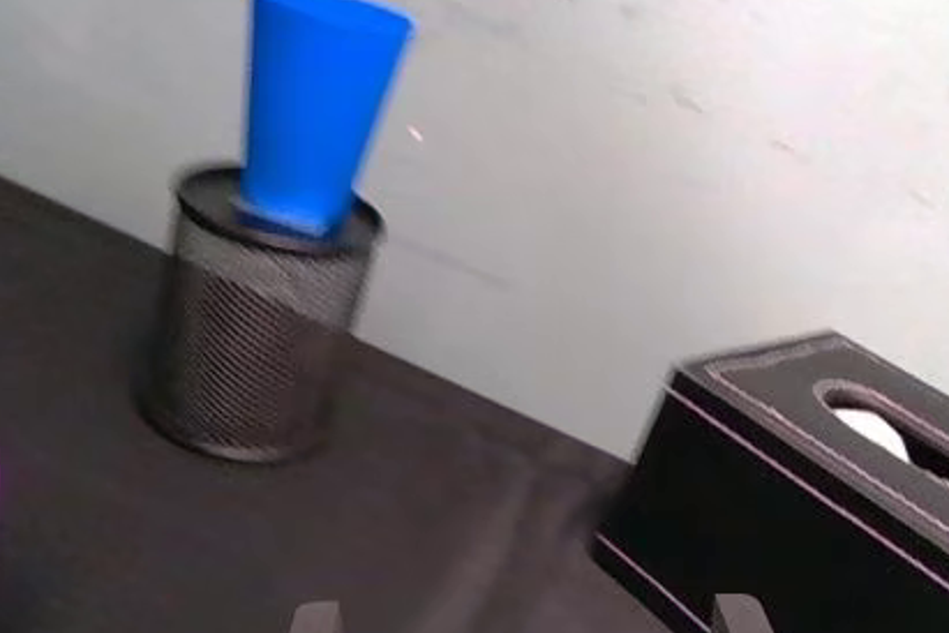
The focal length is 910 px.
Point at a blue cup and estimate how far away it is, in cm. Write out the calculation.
Position in the image: (326, 45)
Edges: (250, 86), (372, 128)
Apparent span = sqrt((372 - 250)**2 + (128 - 86)**2) = 129 px
Physical span ~ 4.8 cm
Depth = focal length * physical span / apparent span = 910 * 4.8 / 129 = 33.9 cm
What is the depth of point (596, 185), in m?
0.68
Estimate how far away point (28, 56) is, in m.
0.86
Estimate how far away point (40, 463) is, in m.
0.34
